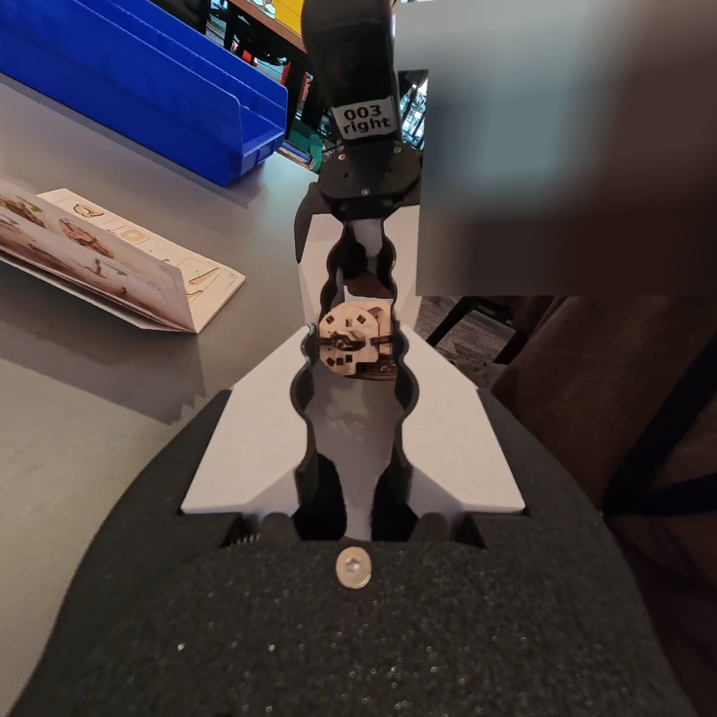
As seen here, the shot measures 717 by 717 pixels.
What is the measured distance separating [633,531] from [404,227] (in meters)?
0.254

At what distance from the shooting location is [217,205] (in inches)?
14.26

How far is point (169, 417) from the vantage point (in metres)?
0.188

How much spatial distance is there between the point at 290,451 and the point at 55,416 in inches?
6.70

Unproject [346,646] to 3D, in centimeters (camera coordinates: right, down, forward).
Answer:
(-0.2, 4.0, 4.2)

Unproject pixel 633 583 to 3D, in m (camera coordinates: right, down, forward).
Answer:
(0.047, 0.038, 0.051)

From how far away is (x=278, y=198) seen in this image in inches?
17.67

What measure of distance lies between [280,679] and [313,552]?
0.015 metres

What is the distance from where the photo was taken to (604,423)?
0.218 metres

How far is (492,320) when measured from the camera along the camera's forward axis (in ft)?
7.516

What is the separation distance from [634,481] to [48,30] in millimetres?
645

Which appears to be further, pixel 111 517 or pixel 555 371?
pixel 555 371

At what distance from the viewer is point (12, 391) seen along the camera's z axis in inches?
6.30

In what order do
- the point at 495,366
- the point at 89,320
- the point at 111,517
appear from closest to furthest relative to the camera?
the point at 111,517, the point at 89,320, the point at 495,366

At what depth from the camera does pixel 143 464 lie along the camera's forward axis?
0.167 m

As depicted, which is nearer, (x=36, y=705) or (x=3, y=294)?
(x=36, y=705)

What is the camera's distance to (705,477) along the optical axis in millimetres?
170

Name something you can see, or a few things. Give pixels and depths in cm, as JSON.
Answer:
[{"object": "open instruction booklet", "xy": [97, 252], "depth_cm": 15.2}, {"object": "grey table", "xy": [97, 407], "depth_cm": 17.3}, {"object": "blue bin", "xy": [155, 77], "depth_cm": 31.5}]
